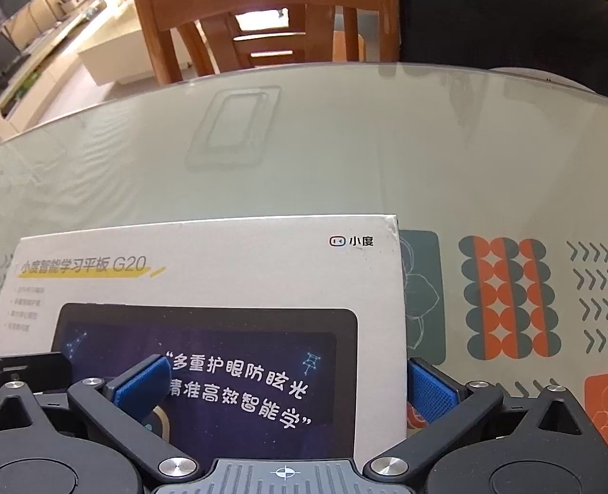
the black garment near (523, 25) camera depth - 35.5 cm.
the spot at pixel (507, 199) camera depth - 26.3 cm.
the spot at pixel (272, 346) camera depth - 12.7 cm.
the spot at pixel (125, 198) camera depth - 31.2 cm.
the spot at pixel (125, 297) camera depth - 14.3 cm.
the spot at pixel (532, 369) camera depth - 19.6 cm.
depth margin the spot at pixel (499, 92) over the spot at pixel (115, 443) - 27.7 cm.
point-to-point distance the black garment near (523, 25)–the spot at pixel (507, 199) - 31.9 cm.
